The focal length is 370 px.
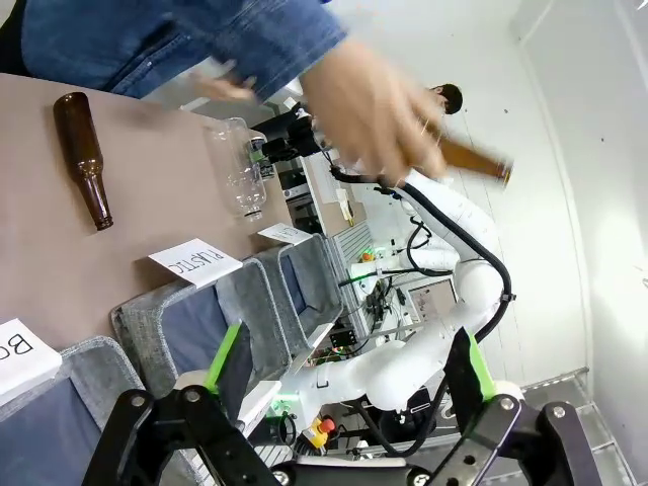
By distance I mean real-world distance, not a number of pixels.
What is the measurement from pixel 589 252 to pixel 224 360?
3797mm

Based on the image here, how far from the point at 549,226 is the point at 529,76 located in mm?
1525

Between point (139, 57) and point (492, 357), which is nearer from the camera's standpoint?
point (139, 57)

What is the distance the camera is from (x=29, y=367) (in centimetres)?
24.0

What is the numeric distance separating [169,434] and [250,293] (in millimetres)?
591

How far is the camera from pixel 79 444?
31.8 centimetres

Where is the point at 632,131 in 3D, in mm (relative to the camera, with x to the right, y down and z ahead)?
(2068, -787, 1746)

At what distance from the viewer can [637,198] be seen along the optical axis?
1.891 meters

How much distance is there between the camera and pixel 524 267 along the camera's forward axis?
3352 mm

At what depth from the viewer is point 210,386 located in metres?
0.107

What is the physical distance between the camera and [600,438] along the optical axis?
245.7 cm

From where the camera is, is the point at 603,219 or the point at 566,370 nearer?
the point at 603,219

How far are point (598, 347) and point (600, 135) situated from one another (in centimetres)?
211.6

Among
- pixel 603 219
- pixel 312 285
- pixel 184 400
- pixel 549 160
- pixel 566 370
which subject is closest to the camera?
pixel 184 400

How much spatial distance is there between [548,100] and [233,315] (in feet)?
11.953

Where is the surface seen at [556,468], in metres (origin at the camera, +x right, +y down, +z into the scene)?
(0.063, 0.060, 0.073)

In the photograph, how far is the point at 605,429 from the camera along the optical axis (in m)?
2.522

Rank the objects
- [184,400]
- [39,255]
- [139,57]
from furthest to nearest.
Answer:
[139,57], [39,255], [184,400]

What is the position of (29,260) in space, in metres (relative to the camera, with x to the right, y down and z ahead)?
(-0.346, 0.015, 0.334)

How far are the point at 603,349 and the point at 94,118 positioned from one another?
13.296 feet

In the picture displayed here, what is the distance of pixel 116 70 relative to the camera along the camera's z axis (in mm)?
507

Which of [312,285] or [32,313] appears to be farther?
[312,285]

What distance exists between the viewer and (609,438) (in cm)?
239.7
